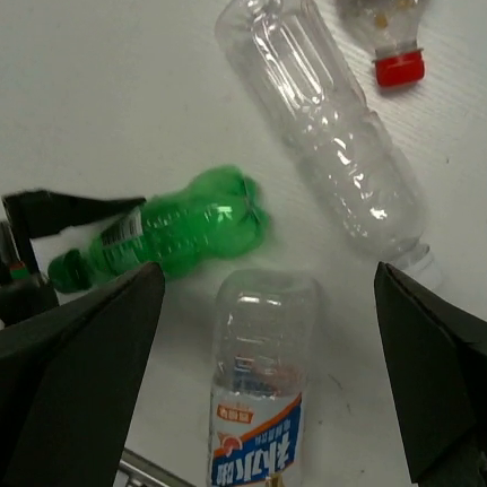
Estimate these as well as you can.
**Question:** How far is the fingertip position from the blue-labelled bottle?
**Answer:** 0.157 m

